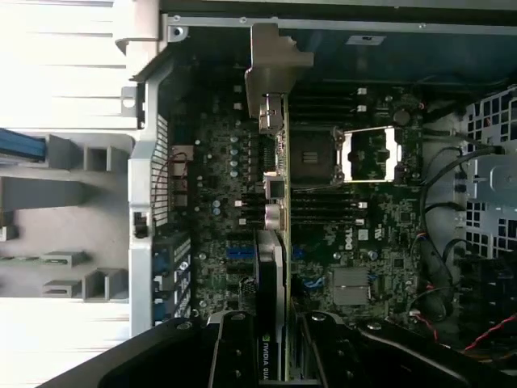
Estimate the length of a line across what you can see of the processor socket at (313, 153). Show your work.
Real size ≈ 6.4 cm
Edges: (313, 132), (313, 184)
Size in the image = 184 − 132 = 52 px
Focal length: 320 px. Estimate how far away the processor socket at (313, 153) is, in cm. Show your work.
Depth = focal length × real size ÷ size in the image = 320 × 6.4 ÷ 52 = 39.4 cm
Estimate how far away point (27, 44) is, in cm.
39.6
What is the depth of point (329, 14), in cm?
24.0
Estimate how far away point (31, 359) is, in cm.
40.0
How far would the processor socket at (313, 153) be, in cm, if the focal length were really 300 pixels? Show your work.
Depth = focal length × real size ÷ size in the image = 300 × 6.4 ÷ 52 = 36.9 cm
